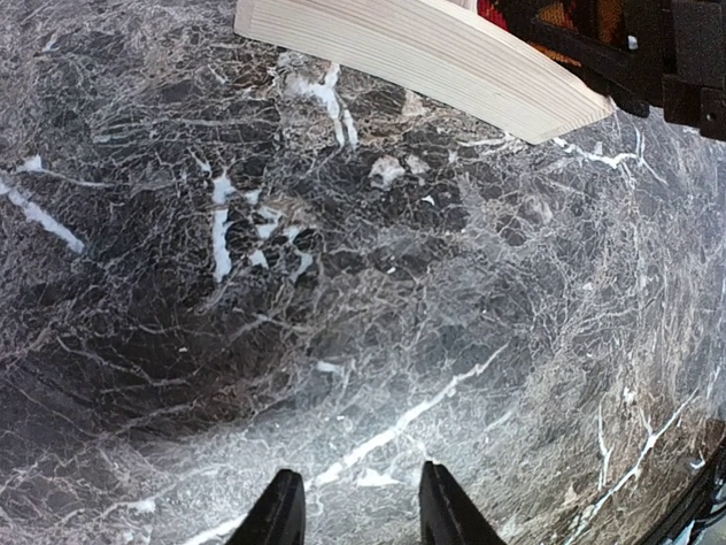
The box at (432,50) lies at roughly 13.4 centimetres from the camera.
The photo places the spot at (592,130) at a depth of 21.4 centimetres.
The distance separating the spot at (592,130) and the spot at (59,136) is roughly 28.5 centimetres.
The spot at (240,263) and the box at (432,50) sit about 10.9 centimetres from each other.
The distance between the lens and the spot at (647,473) is 23.7 centimetres.
Judging by eye, the spot at (357,50) is 14.2 centimetres from the camera.
The spot at (462,148) has a depth from the camera of 17.4 centimetres.
The spot at (240,263) lies at roughly 13.8 centimetres from the camera.
